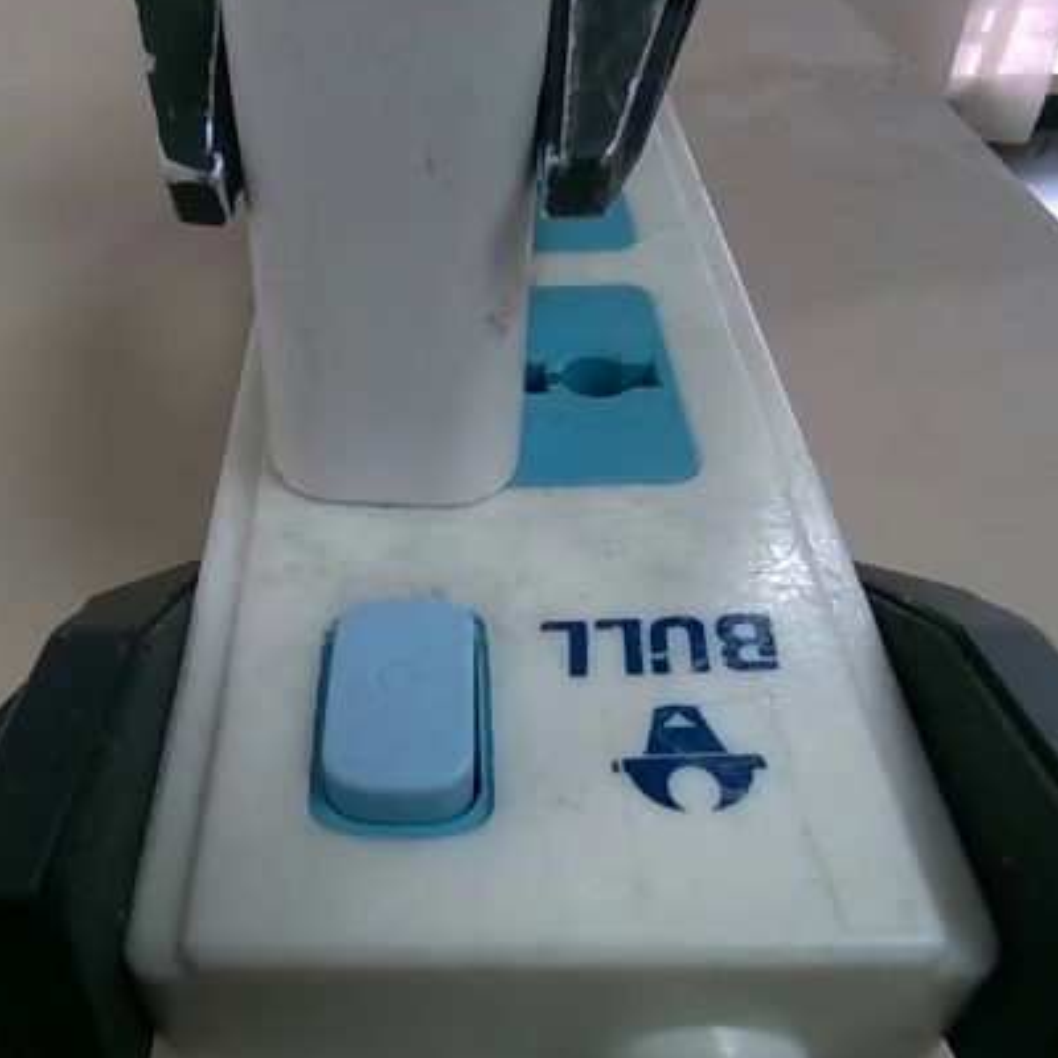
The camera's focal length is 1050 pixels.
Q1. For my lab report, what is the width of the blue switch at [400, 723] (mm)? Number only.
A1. 12

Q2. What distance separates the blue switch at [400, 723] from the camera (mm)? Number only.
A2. 75

